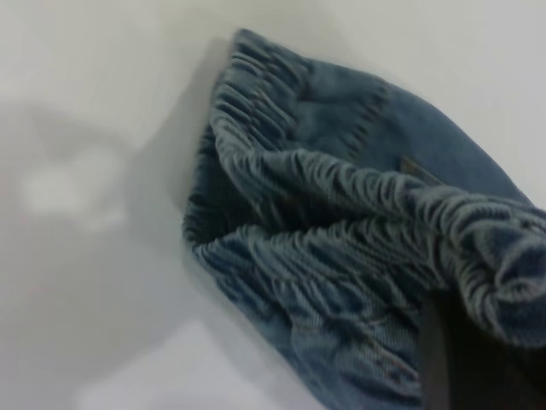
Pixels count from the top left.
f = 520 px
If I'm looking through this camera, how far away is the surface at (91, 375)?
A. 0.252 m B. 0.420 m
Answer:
A. 0.252 m
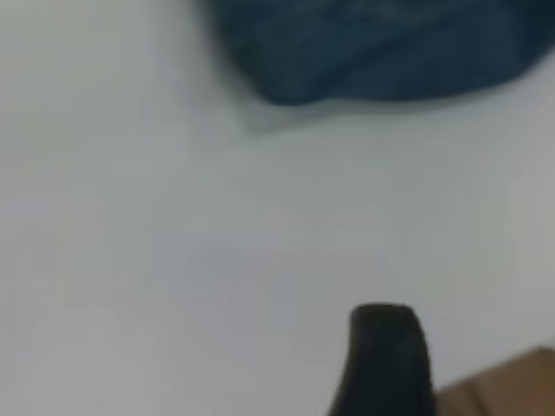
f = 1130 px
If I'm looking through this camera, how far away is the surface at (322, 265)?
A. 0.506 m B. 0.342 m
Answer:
A. 0.506 m
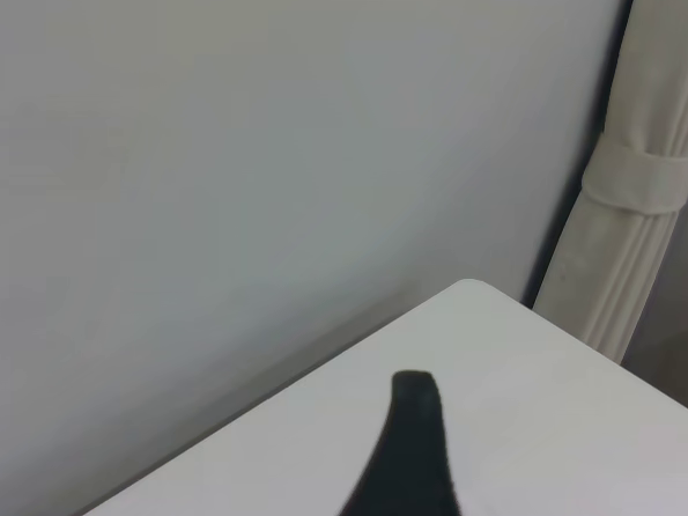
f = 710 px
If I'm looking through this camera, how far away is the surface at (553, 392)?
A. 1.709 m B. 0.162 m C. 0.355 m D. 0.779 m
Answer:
D. 0.779 m
